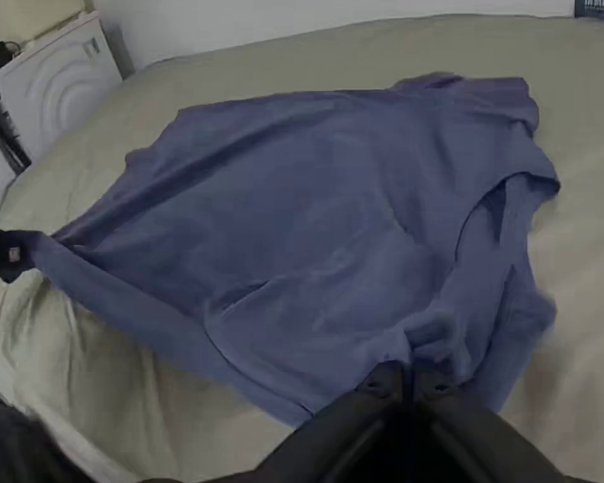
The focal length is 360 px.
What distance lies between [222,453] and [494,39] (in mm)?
830

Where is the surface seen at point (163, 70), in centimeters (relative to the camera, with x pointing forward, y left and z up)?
(120.5, 55.8, 60.5)

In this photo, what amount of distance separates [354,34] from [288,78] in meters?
0.331

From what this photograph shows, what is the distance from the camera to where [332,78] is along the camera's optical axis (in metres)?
0.609

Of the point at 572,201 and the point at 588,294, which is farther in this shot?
the point at 572,201

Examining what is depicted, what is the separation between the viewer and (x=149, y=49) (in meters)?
1.402

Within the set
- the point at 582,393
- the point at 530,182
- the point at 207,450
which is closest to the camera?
the point at 582,393

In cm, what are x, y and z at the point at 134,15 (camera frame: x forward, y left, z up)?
(129.6, 81.8, 93.4)

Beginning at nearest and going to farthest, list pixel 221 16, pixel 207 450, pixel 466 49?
pixel 207 450
pixel 466 49
pixel 221 16

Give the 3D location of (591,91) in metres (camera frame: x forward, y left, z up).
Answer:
(0.356, -0.401, 0.218)

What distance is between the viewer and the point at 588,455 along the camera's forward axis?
137 mm

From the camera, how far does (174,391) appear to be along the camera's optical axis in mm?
277

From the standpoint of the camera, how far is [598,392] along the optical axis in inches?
6.19

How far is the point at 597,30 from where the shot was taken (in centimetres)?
53.9

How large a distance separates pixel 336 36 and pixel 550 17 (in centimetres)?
62.4

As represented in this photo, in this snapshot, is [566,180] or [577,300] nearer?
[577,300]

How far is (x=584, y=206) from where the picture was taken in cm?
24.7

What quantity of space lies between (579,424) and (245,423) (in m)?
0.225

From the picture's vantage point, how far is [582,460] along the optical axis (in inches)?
5.42

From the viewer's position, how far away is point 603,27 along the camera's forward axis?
1.820 feet

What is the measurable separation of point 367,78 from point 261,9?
784 mm

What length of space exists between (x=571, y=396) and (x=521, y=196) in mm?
168

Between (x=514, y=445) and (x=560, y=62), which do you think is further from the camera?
(x=560, y=62)
